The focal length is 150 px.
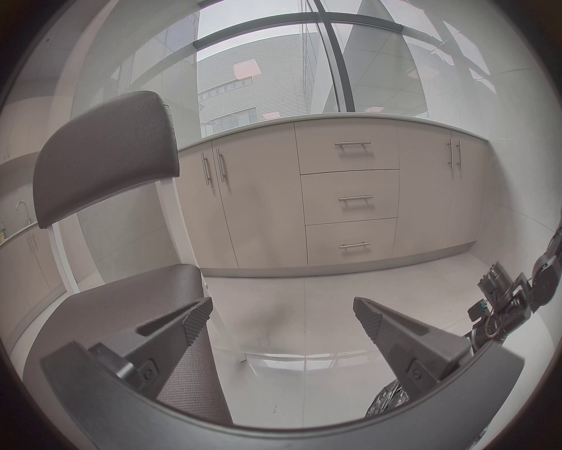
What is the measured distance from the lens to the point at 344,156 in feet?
1.830

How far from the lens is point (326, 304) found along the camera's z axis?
635mm

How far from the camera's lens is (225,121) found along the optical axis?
44.86 inches

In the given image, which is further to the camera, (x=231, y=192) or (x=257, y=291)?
(x=257, y=291)

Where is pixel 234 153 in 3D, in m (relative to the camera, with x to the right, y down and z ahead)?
(-0.202, -0.318, 0.606)

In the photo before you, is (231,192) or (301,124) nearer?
(301,124)

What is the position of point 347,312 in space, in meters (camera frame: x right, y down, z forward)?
(0.285, 0.368, 0.567)

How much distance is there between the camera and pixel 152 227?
0.670 meters

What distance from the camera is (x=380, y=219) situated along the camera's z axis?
2.056 feet

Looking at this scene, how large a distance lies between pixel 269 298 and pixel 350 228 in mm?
520

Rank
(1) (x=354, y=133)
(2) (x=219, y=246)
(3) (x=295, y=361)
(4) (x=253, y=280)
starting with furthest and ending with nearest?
(4) (x=253, y=280), (2) (x=219, y=246), (1) (x=354, y=133), (3) (x=295, y=361)

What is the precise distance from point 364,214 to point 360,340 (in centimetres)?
51.6

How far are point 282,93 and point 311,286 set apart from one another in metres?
1.466

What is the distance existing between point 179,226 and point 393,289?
89.0 centimetres

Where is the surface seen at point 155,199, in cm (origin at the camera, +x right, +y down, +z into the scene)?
(-70.6, -15.3, 70.0)

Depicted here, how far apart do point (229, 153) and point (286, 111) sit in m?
0.847

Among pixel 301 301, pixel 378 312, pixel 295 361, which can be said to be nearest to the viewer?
pixel 378 312

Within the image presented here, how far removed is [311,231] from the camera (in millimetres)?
687

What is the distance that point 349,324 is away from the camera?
1.659 ft

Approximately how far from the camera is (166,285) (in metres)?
0.182

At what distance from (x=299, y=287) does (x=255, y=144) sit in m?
0.724

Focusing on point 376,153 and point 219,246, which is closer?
point 376,153

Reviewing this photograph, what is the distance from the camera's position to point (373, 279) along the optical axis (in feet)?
2.344
